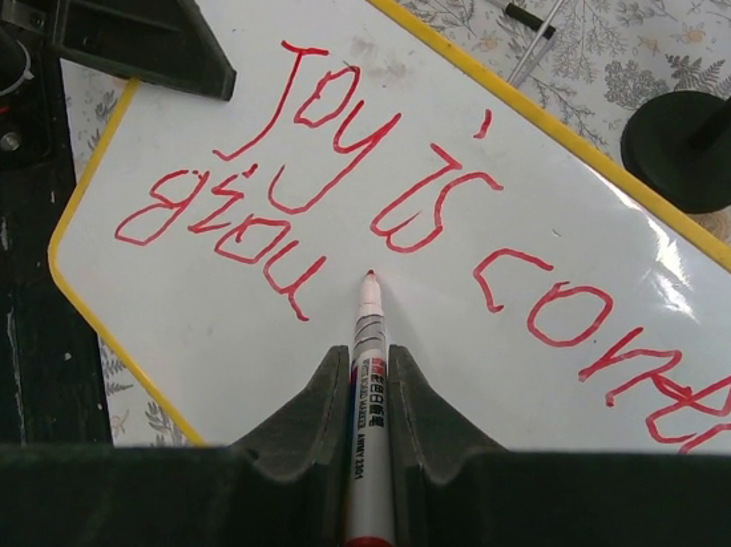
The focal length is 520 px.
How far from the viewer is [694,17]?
0.50 m

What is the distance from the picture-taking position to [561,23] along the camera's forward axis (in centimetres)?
50.3

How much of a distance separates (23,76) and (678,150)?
0.59 meters

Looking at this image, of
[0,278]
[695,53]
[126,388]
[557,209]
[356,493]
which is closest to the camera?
[356,493]

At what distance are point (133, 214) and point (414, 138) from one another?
0.14 m

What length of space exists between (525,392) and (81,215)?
23.1cm

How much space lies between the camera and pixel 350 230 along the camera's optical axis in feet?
0.70

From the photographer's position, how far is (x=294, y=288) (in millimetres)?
225

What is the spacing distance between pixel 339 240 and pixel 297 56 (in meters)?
0.08

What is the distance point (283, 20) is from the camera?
22.1 cm

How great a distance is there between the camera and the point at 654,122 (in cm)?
44.9

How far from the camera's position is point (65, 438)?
0.41m

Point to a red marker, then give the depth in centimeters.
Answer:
(368, 320), 16.5 centimeters

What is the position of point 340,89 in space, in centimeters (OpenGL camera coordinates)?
(-1.0, 7.4, -21.4)

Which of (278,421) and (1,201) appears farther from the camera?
(1,201)

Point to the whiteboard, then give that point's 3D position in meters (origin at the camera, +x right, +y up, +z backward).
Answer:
(522, 166), at (0.057, 0.039, -0.189)

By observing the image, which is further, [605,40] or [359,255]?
[605,40]

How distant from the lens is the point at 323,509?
66 mm

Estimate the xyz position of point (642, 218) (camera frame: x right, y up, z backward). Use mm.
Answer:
(94, 19, -175)
